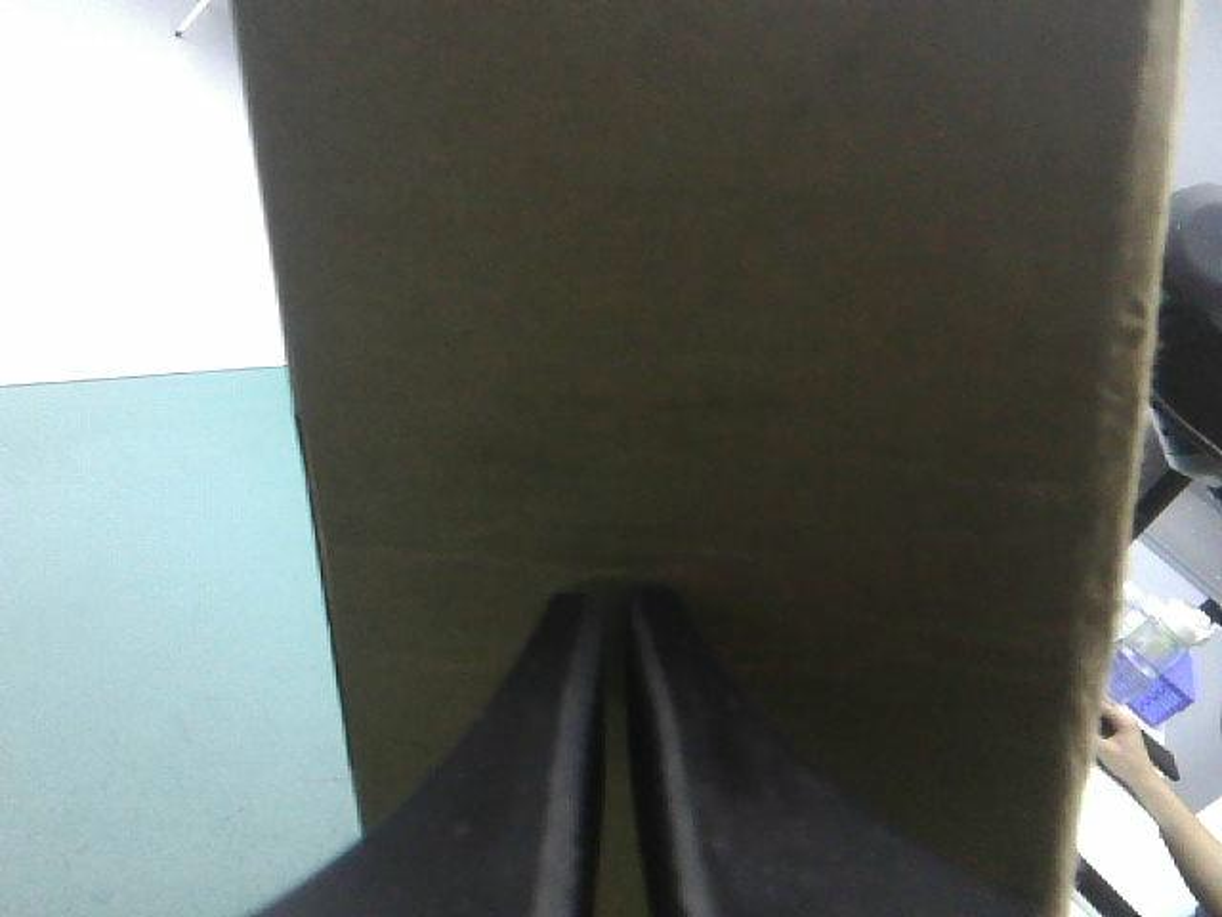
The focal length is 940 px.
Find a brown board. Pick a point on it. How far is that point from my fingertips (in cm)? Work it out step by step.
Where the fingertips would meet: pixel (615, 659), depth ≈ 12.0 cm
Brown board: pixel (707, 325), depth ≈ 10.5 cm
Ahead = object depth - fingertip depth = 10.5 - 12.0 = -1.5 cm
Right of the fingertips ≈ 1.0 cm
Down from the fingertips ≈ -4.1 cm
Total distance = sqrt(ahead^2 + right^2 + down^2) = sqrt((-1.5)^2 + 1.0^2 + (-4.1)^2) = 4.5 cm
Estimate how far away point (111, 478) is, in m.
0.604
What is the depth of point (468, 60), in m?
0.103
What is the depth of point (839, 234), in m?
0.099
